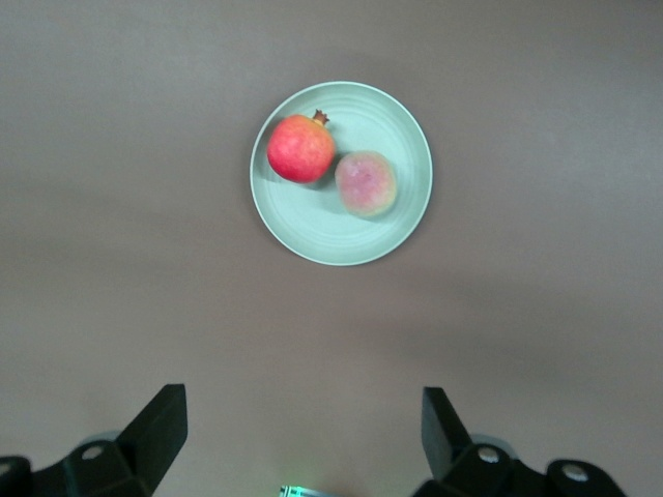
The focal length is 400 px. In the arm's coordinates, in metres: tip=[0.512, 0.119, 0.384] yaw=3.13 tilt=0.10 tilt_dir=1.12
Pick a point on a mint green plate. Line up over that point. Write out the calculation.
Mint green plate: at (307, 217)
Where the gripper would land: (335, 236)
Gap right in the image ~ -0.037 m
Gap up in the image ~ 0.025 m
Image right, in the arm's axes = (cos(yaw), sin(yaw)) = (cos(3.13), sin(3.13)) = (-1.000, 0.012)
Image up, in the arm's axes = (-sin(yaw), cos(yaw)) = (-0.012, -1.000)
Move = gap right * image right + gap up * image up = -0.037 * (-1.000, 0.012) + 0.025 * (-0.012, -1.000) = (0.037, -0.025) m
New position = tip + move = (0.512, 0.119) + (0.037, -0.025) = (0.549, 0.094) m
Distance to move = sqrt(0.037**2 + (-0.025)**2) = 0.045 m
Already lined up (within 0.02 m)? 0.045 >= 0.02, so no
